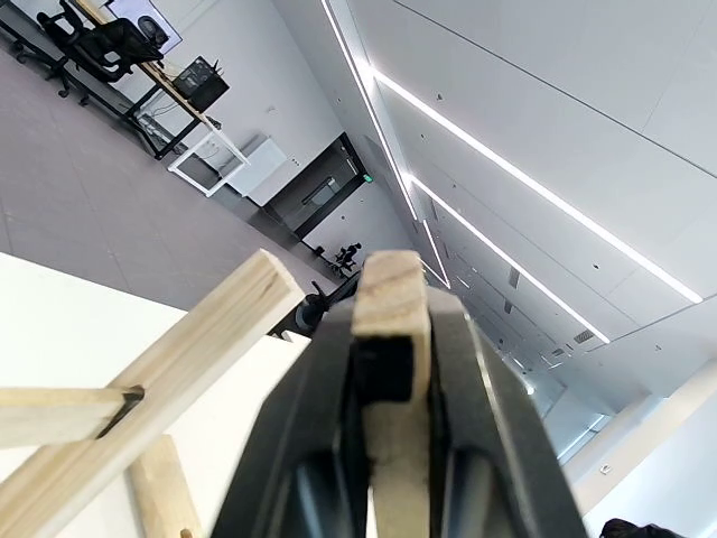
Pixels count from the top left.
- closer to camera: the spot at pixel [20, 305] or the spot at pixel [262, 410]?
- That would be the spot at pixel [262, 410].
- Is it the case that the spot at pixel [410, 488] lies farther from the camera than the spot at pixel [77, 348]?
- No
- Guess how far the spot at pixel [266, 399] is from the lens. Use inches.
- About 2.4 inches from the camera.
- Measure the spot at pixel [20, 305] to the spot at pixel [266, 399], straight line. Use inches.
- 17.5 inches or so.
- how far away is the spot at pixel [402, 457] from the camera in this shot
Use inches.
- 2.8 inches.
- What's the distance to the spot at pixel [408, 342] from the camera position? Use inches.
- Its depth is about 2.5 inches.
